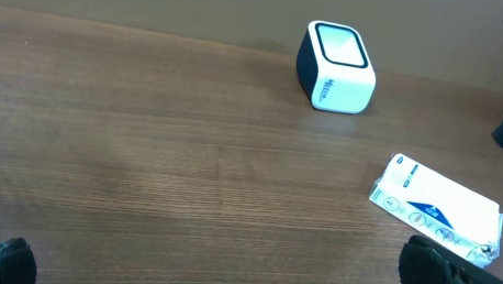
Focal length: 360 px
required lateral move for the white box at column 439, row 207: right
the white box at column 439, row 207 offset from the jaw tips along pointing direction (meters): 0.211
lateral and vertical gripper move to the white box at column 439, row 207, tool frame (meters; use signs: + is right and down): 0.219, 0.150
